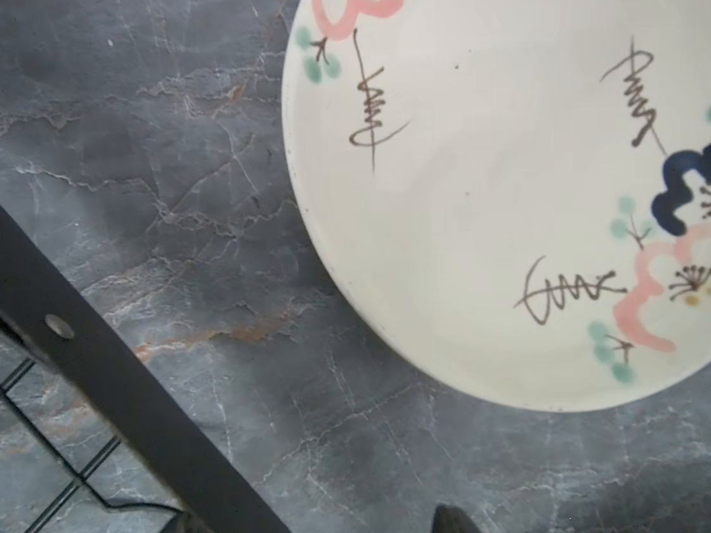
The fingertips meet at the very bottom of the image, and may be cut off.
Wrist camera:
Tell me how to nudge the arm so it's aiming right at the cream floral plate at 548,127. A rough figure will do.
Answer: The end effector points straight at the cream floral plate at 548,127 after shifting 9 cm right and 6 cm up.
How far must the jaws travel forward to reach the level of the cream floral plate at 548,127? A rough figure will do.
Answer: In the gripper's forward direction, the gap from the tips to the cream floral plate at 548,127 measures 12 cm.
